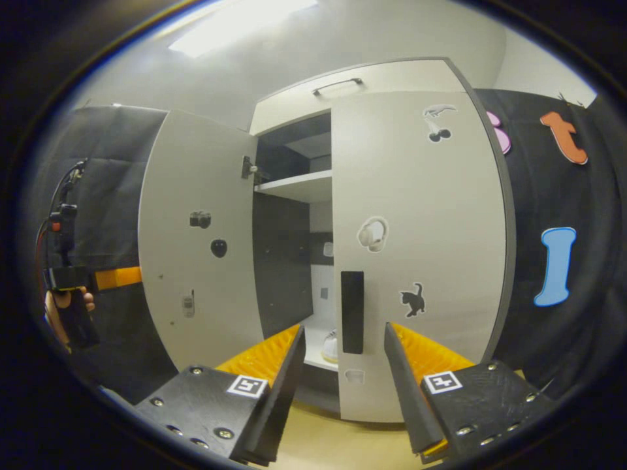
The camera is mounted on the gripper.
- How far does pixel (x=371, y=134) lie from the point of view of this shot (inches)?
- 10.3 in
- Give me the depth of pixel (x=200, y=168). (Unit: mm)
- 350 mm
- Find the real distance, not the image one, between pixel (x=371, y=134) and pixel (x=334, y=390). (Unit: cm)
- 71.2 cm
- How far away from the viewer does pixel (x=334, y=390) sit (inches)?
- 18.1 in
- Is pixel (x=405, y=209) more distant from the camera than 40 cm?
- No
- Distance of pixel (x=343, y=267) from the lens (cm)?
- 27.5 cm
